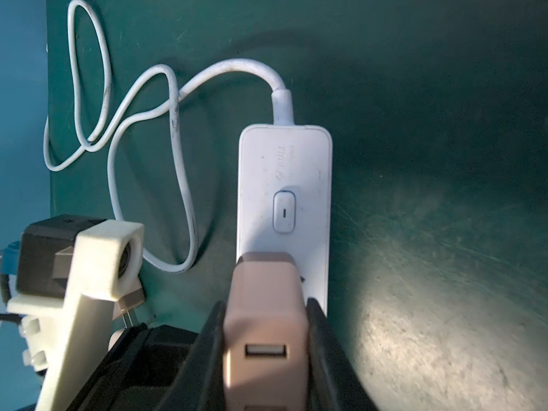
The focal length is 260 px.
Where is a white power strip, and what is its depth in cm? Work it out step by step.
Position in the image: (285, 154)
Opposite edges: (237, 216), (329, 219)
Span in pixels = √((329 − 237)² + (219 − 216)²) = 92 px
Real span ≈ 3.8 cm
Depth = focal length × real span ÷ span in pixels = 260 × 3.8 ÷ 92 = 10.7 cm
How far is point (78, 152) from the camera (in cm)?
35.6
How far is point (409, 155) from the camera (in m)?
0.14
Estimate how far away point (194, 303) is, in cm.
24.0
